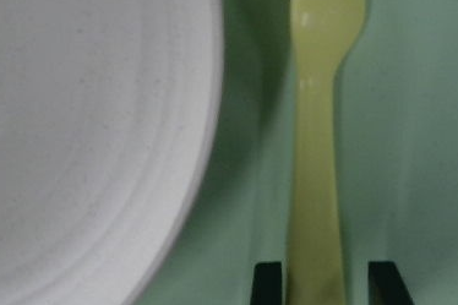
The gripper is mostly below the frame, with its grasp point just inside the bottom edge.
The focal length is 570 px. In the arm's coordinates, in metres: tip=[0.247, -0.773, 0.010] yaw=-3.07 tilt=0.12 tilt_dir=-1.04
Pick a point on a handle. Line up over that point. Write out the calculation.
Handle: at (321, 300)
Where the gripper would land: (325, 296)
Offset right in the image ≈ -0.001 m
Offset up in the image ≈ -0.001 m
Image right, in the arm's axes = (cos(yaw), sin(yaw)) = (cos(-3.07), sin(-3.07)) = (-0.997, -0.072)
Image up, in the arm's axes = (-sin(yaw), cos(yaw)) = (0.072, -0.997)
Move = offset right * image right + offset up * image up = -0.001 * (-0.997, -0.072) + (-0.001) * (0.072, -0.997) = (0.001, 0.001) m
Target = tip + move = (0.247, -0.773) + (0.001, 0.001) = (0.248, -0.772) m
Length of the move = sqrt(0.001^2 + 0.001^2) = 0.001 m
Lined up before moving (within 0.02 m)? 0.001 < 0.02, so yes
